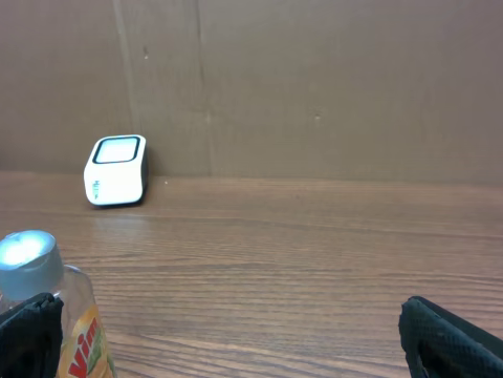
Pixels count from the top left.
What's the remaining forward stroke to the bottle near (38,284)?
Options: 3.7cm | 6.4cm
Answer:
6.4cm
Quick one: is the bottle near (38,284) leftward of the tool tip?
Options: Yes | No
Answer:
Yes
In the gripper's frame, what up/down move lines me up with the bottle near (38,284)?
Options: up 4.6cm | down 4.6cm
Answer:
down 4.6cm
